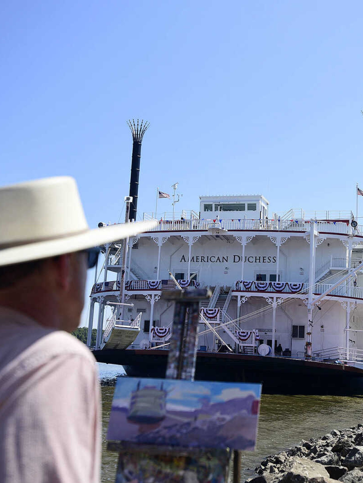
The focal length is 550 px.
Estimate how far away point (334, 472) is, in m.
7.14
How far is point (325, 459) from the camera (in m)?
7.95
